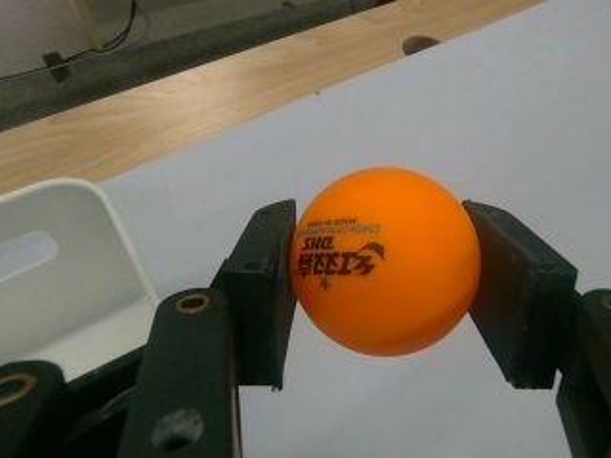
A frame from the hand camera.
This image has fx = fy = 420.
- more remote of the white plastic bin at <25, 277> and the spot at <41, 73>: the spot at <41, 73>
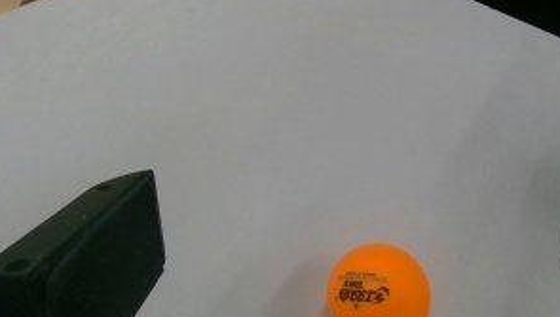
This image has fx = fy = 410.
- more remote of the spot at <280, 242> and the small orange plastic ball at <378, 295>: the spot at <280, 242>
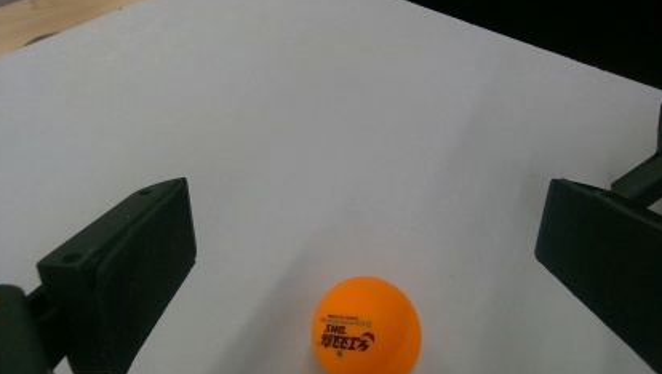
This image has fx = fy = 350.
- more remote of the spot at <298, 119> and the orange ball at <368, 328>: the spot at <298, 119>
